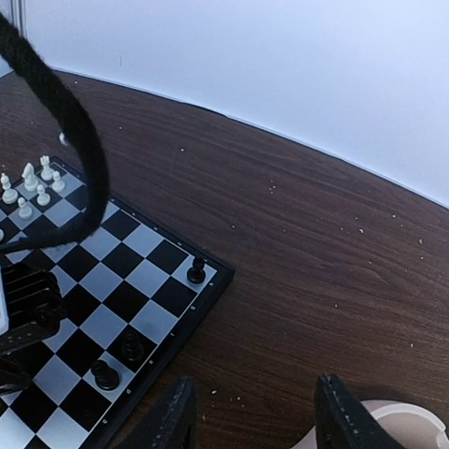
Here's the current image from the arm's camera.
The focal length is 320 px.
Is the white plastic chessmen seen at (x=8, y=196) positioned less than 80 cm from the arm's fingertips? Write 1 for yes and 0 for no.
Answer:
1
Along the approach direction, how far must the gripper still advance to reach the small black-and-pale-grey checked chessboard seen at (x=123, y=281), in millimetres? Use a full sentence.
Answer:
The along-axis distance from the fingertips to the small black-and-pale-grey checked chessboard seen at (x=123, y=281) works out to 166 mm.
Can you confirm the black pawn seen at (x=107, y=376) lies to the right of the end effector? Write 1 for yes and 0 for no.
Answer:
0
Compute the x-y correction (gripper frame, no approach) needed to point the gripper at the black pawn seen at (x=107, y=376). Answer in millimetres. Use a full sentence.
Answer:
Aligning the claw with the black pawn seen at (x=107, y=376) in the gripper's own frame takes 109 mm left and 98 mm down.
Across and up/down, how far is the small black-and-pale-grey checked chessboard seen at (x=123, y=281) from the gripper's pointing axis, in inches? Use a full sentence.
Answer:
Aligning the claw with the small black-and-pale-grey checked chessboard seen at (x=123, y=281) in gripper coordinates takes 4.8 in left and 2.9 in down.
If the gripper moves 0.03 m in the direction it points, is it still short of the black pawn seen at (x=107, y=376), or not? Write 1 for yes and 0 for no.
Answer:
1
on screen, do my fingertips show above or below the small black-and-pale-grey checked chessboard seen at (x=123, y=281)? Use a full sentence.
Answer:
In the image, the fingertips are below the small black-and-pale-grey checked chessboard seen at (x=123, y=281).
